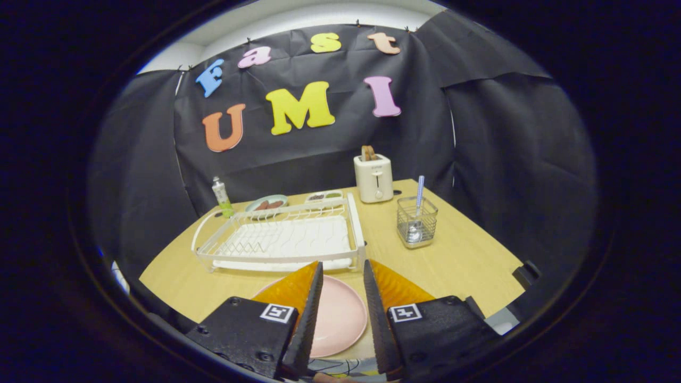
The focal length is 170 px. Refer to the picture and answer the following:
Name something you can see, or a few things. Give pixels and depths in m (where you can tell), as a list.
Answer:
- small bottle (222, 197): 0.615 m
- white dish rack (282, 239): 0.456 m
- worktop (457, 260): 0.294 m
- small wire basket (417, 221)
- cream toaster (374, 178): 0.598 m
- shallow dish (267, 202): 0.743 m

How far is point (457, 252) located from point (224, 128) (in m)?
1.216

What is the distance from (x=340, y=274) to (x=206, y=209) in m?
1.095

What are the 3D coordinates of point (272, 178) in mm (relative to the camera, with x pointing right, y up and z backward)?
(-401, 110, -879)

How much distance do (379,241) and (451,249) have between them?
0.631 ft

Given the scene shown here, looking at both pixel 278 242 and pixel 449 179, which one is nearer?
pixel 278 242

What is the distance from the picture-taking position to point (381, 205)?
2.127 feet

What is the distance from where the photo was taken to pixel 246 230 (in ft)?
1.685

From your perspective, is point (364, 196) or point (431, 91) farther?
point (431, 91)

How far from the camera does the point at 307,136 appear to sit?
0.826 meters

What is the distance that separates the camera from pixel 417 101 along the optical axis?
0.783 m

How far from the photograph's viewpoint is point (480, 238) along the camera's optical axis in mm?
343

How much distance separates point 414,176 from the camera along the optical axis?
94.3cm

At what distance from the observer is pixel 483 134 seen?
59.6 centimetres

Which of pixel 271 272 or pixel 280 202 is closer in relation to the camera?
pixel 271 272

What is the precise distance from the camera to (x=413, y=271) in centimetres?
30.0

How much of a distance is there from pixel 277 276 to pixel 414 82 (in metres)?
1.205

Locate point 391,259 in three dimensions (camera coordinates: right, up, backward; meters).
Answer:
(0.104, -0.164, -0.353)
